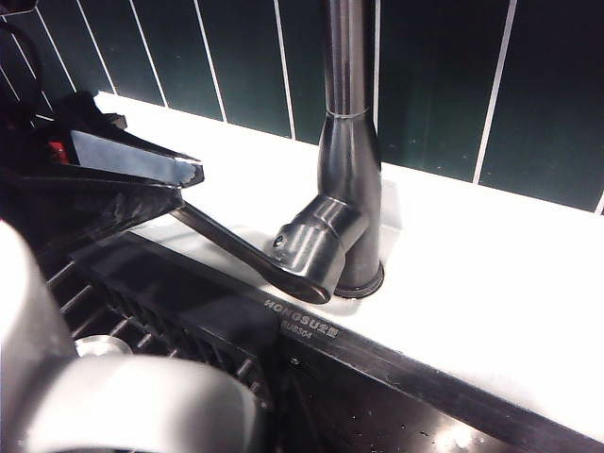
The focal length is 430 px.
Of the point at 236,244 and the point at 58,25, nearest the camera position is the point at 236,244.
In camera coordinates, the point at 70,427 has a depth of 6.7cm.
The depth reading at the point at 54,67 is 51.4cm.
